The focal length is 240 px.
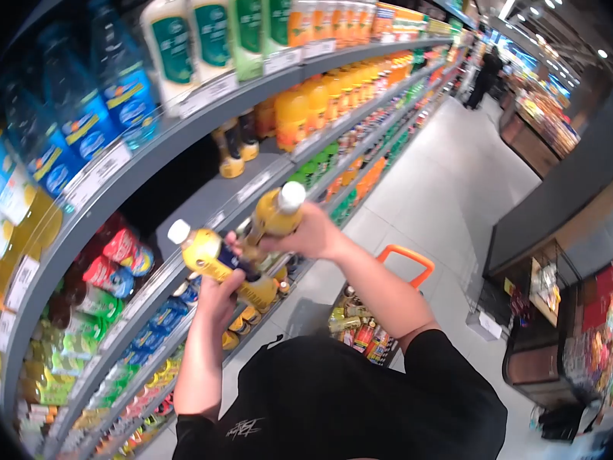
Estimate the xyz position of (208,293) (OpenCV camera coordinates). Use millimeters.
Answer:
(-158, 102, 345)

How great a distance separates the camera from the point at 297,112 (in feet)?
1.703

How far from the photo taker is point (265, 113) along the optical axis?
591mm

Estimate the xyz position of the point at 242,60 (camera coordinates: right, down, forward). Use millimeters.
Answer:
(-101, -265, 287)

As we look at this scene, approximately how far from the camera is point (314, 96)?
1.752 ft

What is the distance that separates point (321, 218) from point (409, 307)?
0.227m

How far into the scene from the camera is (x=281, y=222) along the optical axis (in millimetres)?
309

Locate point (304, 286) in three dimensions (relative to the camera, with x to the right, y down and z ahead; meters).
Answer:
(-0.014, 0.397, 1.626)

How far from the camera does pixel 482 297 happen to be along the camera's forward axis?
165.3cm

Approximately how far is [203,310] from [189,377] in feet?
0.468

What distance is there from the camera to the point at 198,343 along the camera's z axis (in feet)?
1.113

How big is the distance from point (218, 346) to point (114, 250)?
0.247 metres

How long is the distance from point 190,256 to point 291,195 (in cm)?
16.5

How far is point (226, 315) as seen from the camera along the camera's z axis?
0.370 m

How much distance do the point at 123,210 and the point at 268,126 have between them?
1.465 feet

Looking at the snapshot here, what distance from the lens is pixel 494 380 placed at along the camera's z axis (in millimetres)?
1367

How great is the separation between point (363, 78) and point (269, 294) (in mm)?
727

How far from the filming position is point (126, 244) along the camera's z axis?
0.306 meters
